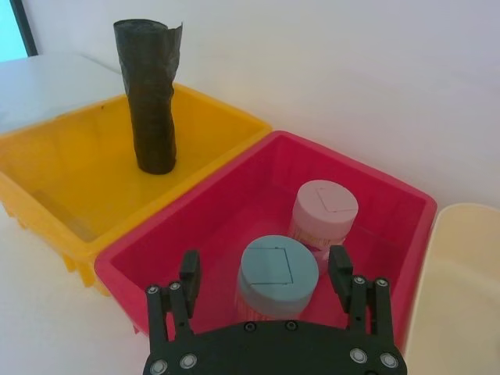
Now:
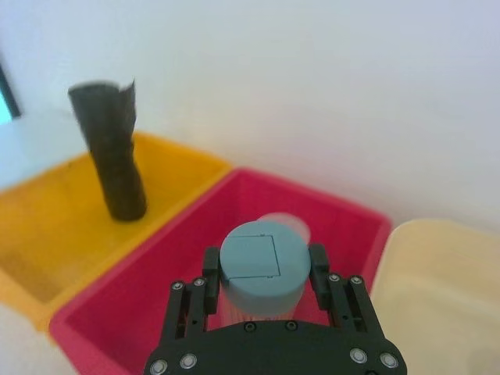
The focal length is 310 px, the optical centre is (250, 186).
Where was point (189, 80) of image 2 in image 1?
[230, 33]
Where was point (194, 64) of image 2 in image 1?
[239, 15]
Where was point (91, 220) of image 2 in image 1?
[117, 168]
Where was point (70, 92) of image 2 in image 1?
[114, 24]
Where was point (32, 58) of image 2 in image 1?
out of view
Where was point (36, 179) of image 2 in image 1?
[67, 117]
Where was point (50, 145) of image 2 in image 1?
[73, 88]
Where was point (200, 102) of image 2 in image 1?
[239, 59]
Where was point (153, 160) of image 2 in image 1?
[185, 114]
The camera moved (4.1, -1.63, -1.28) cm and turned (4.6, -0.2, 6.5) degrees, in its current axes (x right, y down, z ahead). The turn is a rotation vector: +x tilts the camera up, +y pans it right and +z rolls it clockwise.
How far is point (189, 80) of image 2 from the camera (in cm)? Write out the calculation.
Match in image 1: (230, 33)
Lens distortion: small
Corrected for the turn = (230, 33) rotated by (-4.6, 0.2, -6.5) degrees = (217, 66)
Disparity in x = 217 - 189 = 28 px
Pixels from centre = 217 - 250 = -33 px
Depth = (focal length * move right - pixels from centre * move ahead) / disparity = (310 * 4.1 - (-33) * (-1.28)) / 28 = (1271 - 42.24) / 28 = 1228.76 / 28 = 43.9 cm
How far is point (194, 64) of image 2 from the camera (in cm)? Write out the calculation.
Match in image 1: (239, 15)
Lens distortion: small
Corrected for the turn = (239, 15) rotated by (-4.6, 0.2, -6.5) degrees = (223, 48)
Disparity in x = 223 - 194 = 29 px
Pixels from centre = 223 - 250 = -27 px
Depth = (focal length * move right - pixels from centre * move ahead) / disparity = (310 * 4.1 - (-27) * (-1.28)) / 29 = (1271 - 34.56) / 29 = 1236.44 / 29 = 42.6 cm
